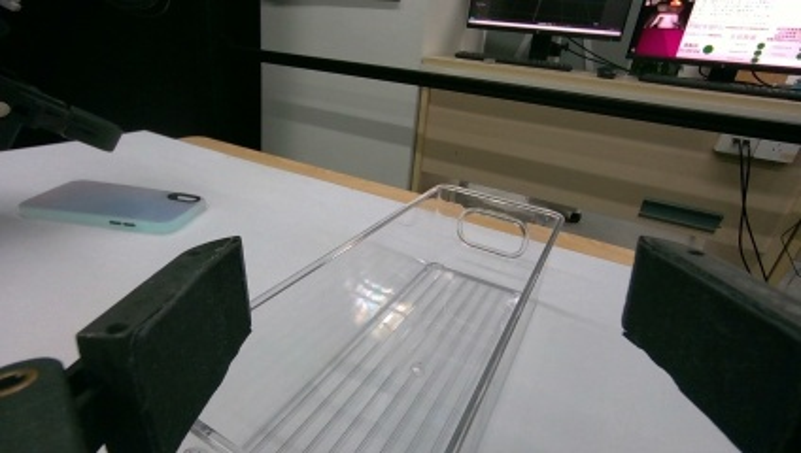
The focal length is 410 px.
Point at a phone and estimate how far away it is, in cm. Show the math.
Position in the image: (110, 204)
Opposite edges: (36, 195), (195, 217)
Size in pixels = sqrt((195 - 36)**2 + (217 - 195)**2) = 161 px
True size ~ 15.4 cm
Depth = focal length * true size / size in pixels = 410 * 15.4 / 161 = 39.2 cm
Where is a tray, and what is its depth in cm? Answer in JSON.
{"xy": [426, 359], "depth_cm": 24.9}
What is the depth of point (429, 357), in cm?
25.1
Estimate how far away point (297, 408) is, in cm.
20.7
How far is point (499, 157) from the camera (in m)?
1.439
